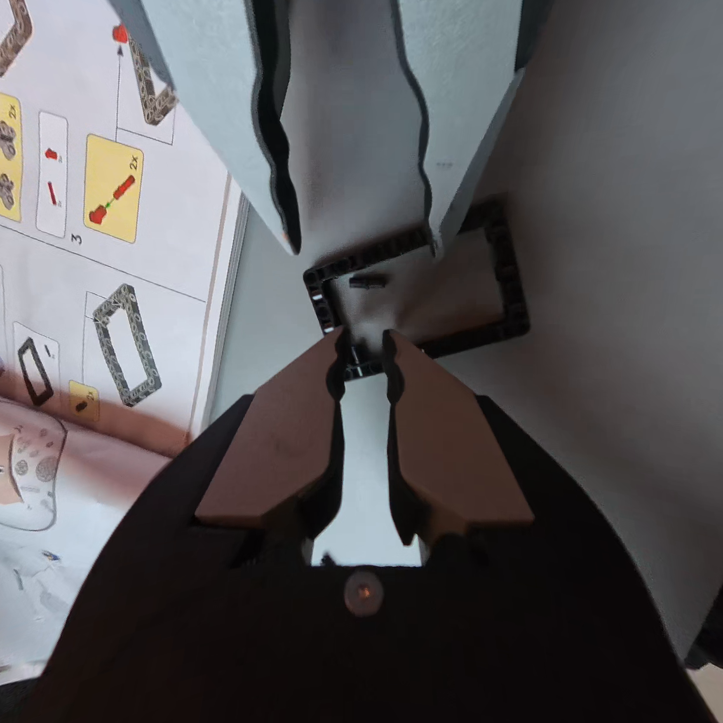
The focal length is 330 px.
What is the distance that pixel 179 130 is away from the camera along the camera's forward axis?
0.149 metres

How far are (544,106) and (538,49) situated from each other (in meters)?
0.018

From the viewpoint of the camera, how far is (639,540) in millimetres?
158

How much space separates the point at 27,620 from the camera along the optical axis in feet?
0.836

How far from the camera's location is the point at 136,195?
0.161 metres

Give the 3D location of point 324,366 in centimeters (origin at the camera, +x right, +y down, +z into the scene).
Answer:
(-1.2, 0.2, 10.7)

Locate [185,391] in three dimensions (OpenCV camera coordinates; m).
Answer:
(-0.097, 0.017, 0.185)

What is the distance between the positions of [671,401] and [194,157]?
0.768ft

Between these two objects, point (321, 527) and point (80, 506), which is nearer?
point (321, 527)

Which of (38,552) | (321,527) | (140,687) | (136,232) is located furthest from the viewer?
(38,552)

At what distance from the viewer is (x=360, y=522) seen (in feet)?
0.624

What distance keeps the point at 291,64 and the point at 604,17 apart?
11.2 centimetres

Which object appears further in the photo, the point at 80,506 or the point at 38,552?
the point at 38,552

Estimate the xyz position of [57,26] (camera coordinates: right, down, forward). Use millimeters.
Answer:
(-132, -145, 148)

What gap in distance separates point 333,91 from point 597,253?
0.125 m

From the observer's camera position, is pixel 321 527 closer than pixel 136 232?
Yes

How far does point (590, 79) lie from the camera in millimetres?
117

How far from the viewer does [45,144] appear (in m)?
0.164

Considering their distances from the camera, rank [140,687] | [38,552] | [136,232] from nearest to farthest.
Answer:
[140,687] < [136,232] < [38,552]

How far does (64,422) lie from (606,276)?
28.7cm

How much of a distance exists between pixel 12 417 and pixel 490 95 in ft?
0.871

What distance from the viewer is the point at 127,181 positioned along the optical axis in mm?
160

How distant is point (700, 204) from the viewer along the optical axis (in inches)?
4.73
